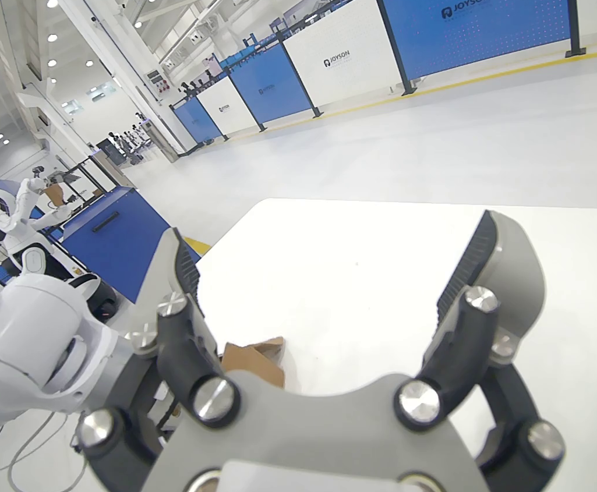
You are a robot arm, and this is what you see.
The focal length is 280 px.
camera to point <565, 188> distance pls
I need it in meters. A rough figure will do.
1.1 metres.

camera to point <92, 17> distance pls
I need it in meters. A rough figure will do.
3.3 metres.

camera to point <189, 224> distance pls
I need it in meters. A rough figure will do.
3.0 metres.

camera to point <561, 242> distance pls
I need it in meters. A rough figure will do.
0.4 metres.

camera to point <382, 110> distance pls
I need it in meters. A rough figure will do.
2.9 metres.

